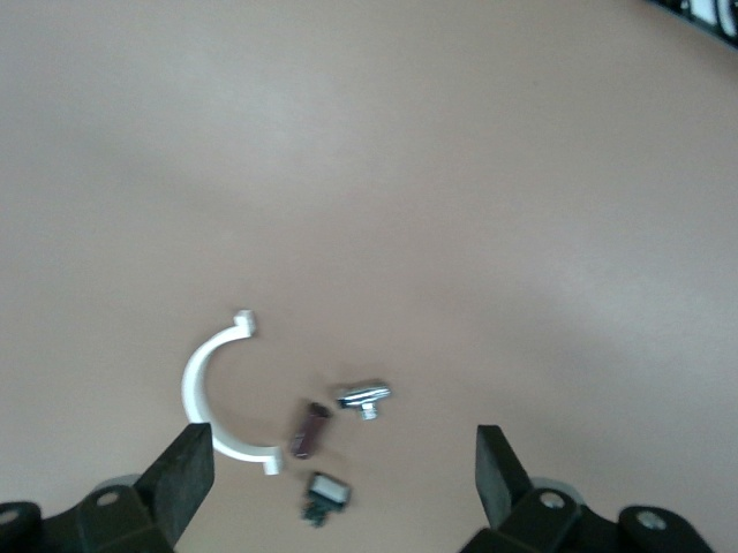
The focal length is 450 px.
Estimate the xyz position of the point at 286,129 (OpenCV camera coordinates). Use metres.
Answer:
(-0.095, -0.167, 0.491)

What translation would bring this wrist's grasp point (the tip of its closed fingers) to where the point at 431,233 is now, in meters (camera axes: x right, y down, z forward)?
(0.076, -0.116, 0.333)

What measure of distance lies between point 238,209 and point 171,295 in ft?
0.44

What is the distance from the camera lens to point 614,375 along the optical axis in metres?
0.51

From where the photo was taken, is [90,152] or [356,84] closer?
[356,84]

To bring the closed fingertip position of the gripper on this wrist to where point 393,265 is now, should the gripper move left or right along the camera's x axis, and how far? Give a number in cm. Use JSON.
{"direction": "right", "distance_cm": 3.4}

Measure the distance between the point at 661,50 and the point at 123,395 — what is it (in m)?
0.72

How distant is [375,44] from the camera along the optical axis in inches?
18.51

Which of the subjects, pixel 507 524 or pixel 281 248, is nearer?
pixel 507 524

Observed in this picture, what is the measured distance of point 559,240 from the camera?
0.49 metres

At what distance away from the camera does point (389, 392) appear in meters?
0.53

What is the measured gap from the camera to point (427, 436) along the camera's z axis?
535 millimetres

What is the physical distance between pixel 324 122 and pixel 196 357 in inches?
12.11

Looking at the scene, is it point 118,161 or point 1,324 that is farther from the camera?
point 1,324

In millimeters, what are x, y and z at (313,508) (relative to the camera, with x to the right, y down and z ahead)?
(-73, 277, 541)

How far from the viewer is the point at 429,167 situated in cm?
48.6

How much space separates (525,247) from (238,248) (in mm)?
324

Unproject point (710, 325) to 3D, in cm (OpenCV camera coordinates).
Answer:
(37.5, 4.9, 49.0)

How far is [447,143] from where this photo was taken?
0.48 meters

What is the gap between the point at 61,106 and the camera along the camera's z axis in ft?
1.66

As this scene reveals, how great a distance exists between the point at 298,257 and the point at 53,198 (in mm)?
301

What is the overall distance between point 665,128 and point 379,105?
300 mm

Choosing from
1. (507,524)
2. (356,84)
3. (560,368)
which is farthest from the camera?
(560,368)

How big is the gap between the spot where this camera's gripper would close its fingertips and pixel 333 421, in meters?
0.39

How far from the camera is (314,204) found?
502 millimetres

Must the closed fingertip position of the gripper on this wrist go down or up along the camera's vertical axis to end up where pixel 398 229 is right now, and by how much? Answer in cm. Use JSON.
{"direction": "up", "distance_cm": 12.0}

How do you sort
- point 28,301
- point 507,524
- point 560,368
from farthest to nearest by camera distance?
point 28,301
point 560,368
point 507,524
